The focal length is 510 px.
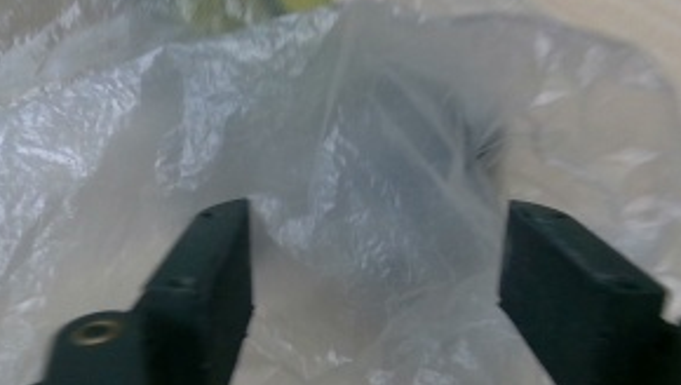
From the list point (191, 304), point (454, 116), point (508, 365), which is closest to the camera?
point (191, 304)

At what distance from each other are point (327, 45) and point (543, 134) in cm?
8.9

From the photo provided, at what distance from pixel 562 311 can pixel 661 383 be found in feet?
0.054

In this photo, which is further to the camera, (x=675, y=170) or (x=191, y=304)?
(x=675, y=170)

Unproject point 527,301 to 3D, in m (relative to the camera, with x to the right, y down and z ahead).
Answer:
(0.034, 0.020, 0.093)

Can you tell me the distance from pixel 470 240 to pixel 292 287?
0.211 feet

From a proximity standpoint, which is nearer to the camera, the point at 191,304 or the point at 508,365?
the point at 191,304

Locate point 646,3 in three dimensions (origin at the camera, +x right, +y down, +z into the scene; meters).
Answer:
(0.141, -0.087, 0.238)

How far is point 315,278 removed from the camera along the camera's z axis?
0.575ft

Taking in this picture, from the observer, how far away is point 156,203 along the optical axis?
7.02 inches

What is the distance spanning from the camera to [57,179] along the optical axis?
17.9 centimetres

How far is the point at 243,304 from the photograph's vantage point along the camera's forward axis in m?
0.091

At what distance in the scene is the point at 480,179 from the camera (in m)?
0.187

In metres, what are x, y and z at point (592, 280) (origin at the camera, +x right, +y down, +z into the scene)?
(0.037, 0.013, 0.075)

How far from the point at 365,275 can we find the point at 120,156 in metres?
0.097

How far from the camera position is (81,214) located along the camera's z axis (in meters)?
0.177

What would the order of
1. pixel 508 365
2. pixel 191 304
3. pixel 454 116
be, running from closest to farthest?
pixel 191 304 < pixel 508 365 < pixel 454 116

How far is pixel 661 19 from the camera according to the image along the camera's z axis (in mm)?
232

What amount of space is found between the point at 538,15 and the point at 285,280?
17.4cm

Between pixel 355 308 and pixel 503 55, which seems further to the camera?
pixel 503 55

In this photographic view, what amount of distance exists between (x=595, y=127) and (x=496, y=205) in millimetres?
53

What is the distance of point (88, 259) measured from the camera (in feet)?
0.576

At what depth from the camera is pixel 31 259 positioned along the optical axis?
0.573 feet
